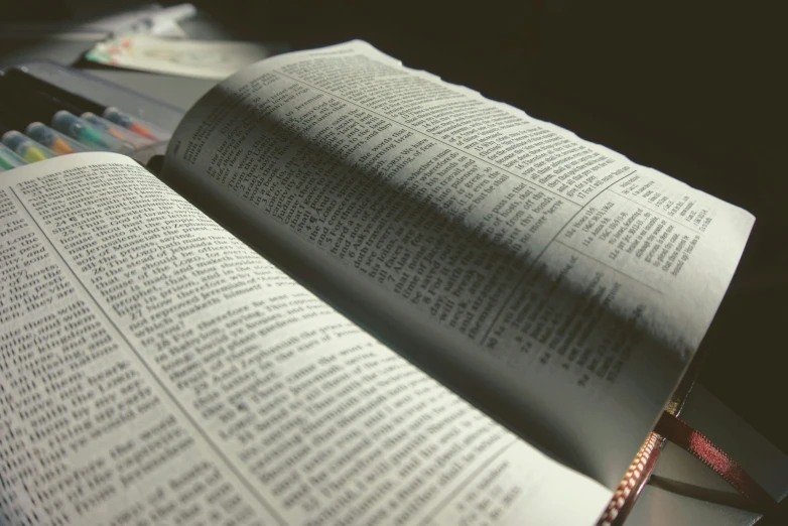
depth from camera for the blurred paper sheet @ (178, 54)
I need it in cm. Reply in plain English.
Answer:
The camera is separated from the blurred paper sheet @ (178, 54) by 40.1 cm.
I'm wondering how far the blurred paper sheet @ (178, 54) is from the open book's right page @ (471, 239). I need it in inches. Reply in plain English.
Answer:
The 3D distance between the open book's right page @ (471, 239) and the blurred paper sheet @ (178, 54) comes to 10.7 in.
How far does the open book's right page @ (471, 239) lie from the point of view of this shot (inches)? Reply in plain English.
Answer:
The z-distance from the camera to the open book's right page @ (471, 239) is 8.3 in.
